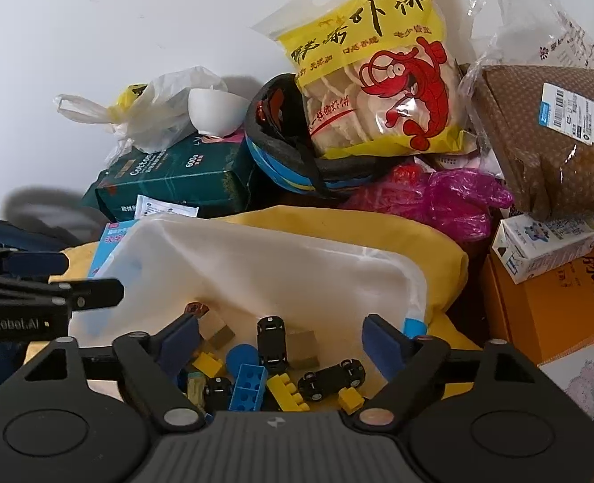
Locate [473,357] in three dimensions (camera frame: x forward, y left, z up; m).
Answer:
(0.078, -0.049, -0.032)

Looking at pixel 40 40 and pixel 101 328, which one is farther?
pixel 40 40

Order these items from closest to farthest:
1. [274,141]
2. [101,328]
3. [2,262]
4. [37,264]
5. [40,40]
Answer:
1. [2,262]
2. [37,264]
3. [101,328]
4. [274,141]
5. [40,40]

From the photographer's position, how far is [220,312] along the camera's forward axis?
0.37 m

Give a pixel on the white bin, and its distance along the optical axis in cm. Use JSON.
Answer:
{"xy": [267, 254], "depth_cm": 27.4}

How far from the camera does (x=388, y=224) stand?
33.7 cm

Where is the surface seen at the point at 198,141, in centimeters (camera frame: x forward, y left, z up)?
(50.3, 15.8, 16.1)

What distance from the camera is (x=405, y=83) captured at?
0.32m

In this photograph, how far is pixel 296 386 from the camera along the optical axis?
293mm

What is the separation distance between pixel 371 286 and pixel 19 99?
865mm

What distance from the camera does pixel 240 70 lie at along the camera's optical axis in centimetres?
49.9

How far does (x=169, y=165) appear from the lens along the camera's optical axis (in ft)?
1.54

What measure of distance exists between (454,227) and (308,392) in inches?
9.05

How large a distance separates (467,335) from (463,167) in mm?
194

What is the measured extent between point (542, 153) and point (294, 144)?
0.28 meters

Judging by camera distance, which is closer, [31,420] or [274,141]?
[31,420]

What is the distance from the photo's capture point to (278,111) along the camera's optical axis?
0.44 meters

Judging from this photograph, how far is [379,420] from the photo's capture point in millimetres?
56
